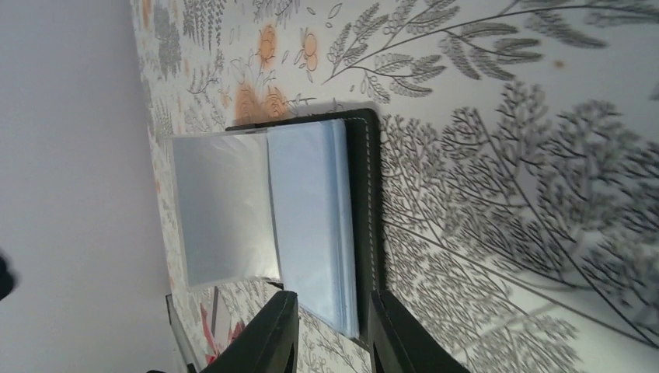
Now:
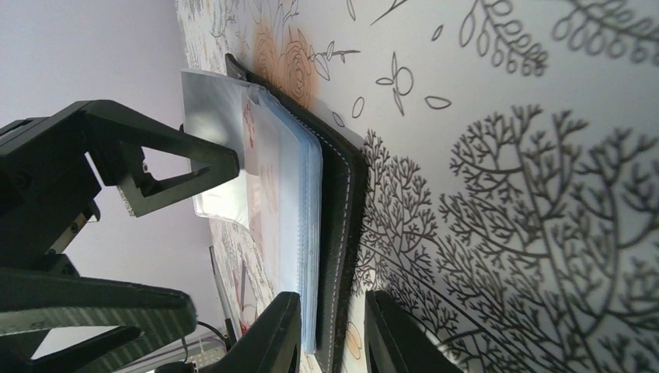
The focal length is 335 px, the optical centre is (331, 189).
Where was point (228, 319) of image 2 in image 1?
[189, 364]
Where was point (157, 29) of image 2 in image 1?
[119, 87]
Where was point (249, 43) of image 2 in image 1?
[232, 96]
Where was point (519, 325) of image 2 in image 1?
[398, 210]
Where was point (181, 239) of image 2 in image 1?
[136, 290]
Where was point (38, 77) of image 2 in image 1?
out of view
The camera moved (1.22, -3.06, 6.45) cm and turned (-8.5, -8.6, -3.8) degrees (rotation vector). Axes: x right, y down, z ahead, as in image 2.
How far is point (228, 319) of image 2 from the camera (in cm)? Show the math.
Same point in image 1: (189, 364)
Lens distortion: small
Corrected for the turn = (189, 364) rotated by (8.5, 8.6, 3.8) degrees = (243, 291)
Shift in y = 291 - 319 = -28 px
Pixels from centre = 291 - 189 = 102 px
Depth = (focal length · move down - pixels from centre · move ahead) / shift = (335 · (-3.06) - 102 · 6.45) / (-28) = (-1025.1 - 657.9) / (-28) = -1683 / (-28) = 60.1 cm
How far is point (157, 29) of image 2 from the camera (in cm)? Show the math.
Same point in image 1: (119, 87)
Lens distortion: small
Corrected for the turn = (119, 87) rotated by (8.5, 8.6, 3.8) degrees = (182, 28)
Shift in x = 182 - 157 = 25 px
Pixels from centre = 182 - 331 = -149 px
Depth = (focal length · move right - pixels from centre · move ahead) / shift = (335 · 1.22 - (-149) · 6.45) / 25 = (408.7 - (-961.05)) / 25 = 1369.75 / 25 = 54.8 cm
